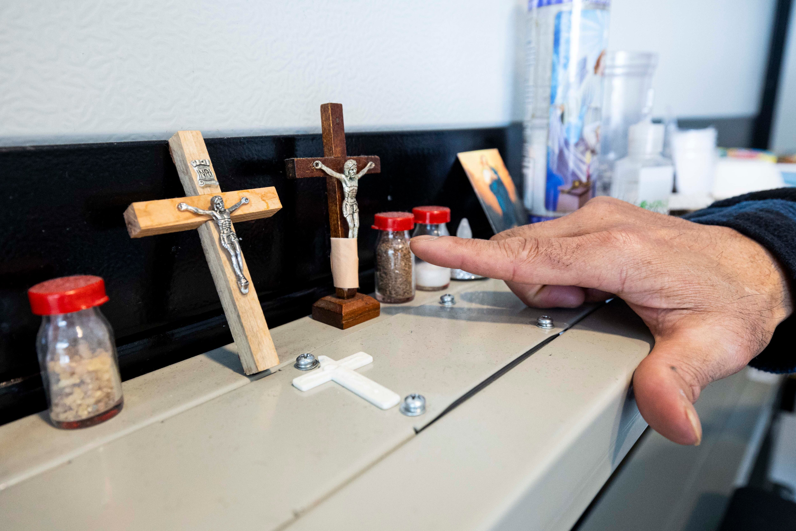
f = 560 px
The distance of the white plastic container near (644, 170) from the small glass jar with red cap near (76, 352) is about 0.429 m.
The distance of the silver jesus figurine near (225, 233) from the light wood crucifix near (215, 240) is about 0.006 m.
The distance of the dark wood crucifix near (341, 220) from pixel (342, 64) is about 0.109 m.
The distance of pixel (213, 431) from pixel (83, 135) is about 0.144 m.
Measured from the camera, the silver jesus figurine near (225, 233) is 0.254 m away.
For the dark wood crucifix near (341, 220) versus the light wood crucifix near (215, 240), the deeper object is the dark wood crucifix.
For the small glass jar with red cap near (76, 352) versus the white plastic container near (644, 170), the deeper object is the white plastic container.
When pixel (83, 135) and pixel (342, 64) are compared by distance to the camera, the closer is pixel (83, 135).
